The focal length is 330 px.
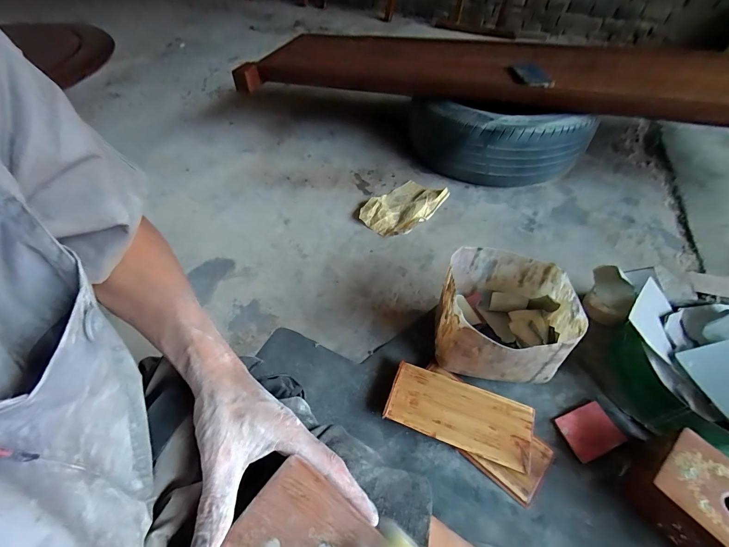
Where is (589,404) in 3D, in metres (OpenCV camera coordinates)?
(0.417, 0.243, 0.607)

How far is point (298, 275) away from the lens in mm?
846

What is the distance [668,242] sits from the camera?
0.85 metres

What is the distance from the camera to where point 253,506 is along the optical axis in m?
0.22

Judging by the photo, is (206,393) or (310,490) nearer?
(310,490)

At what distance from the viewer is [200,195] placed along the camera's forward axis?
1088 mm

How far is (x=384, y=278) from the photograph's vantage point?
832 mm

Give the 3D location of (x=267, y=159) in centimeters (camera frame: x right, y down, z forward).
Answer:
(-35.0, -41.0, 117.8)

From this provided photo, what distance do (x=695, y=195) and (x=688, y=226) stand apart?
13.8 cm

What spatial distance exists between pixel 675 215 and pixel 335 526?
1175mm

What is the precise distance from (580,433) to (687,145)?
1097 mm

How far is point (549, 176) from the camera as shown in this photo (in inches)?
38.90

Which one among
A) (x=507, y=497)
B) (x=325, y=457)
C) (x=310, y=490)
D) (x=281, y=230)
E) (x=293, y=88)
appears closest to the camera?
(x=310, y=490)

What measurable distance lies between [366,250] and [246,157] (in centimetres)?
62.9

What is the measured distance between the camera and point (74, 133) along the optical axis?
7.66 inches

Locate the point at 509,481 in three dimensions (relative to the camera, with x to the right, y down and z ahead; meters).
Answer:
(0.237, 0.340, 0.537)

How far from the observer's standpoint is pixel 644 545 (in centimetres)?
48.0

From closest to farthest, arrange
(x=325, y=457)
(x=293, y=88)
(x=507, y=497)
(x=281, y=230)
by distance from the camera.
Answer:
(x=325, y=457)
(x=507, y=497)
(x=281, y=230)
(x=293, y=88)

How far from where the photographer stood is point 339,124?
52.03 inches

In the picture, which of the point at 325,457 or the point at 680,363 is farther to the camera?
the point at 680,363

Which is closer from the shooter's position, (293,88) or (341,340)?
(341,340)

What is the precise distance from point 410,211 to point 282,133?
696mm

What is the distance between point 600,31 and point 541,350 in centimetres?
196.4
